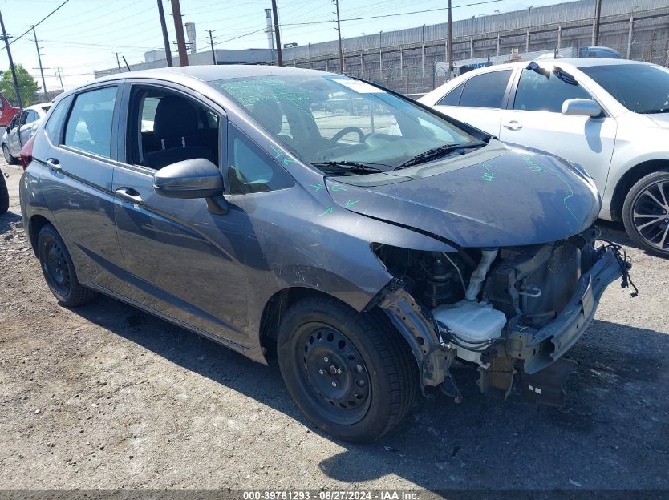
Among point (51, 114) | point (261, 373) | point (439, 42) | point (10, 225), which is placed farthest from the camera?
point (439, 42)

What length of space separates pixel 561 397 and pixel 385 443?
879 millimetres

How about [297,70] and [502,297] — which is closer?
[502,297]

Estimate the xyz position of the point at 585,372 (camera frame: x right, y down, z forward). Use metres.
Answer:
(1.49, 0.73, 3.34)

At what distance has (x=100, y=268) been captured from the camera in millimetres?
4056

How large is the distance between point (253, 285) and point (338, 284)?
61 centimetres

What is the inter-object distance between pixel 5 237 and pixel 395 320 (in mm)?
6765

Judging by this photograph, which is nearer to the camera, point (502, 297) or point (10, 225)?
point (502, 297)

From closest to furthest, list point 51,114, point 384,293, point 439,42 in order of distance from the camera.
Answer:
point 384,293 → point 51,114 → point 439,42

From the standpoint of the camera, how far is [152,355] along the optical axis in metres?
3.94

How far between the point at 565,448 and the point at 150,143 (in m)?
3.08

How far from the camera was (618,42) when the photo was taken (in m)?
39.2

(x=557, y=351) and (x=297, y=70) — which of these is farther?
(x=297, y=70)

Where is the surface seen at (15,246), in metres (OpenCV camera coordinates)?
(-3.96, -0.04, 6.98)

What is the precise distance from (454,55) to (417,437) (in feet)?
160

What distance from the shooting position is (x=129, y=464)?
2818mm

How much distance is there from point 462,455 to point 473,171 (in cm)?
143

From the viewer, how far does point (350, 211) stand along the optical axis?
257 cm

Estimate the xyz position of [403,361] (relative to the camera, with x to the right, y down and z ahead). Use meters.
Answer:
(0.31, 0.51, 2.54)

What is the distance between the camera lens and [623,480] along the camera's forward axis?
248 cm

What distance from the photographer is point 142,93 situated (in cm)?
368

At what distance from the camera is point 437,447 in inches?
109

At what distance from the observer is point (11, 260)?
644 cm
